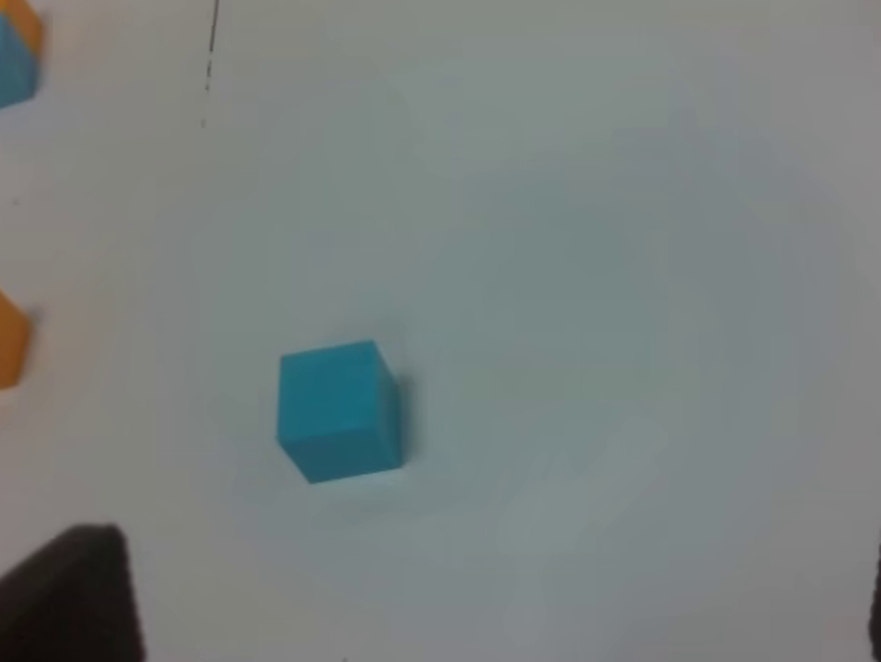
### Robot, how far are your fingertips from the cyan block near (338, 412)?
27.5 centimeters.

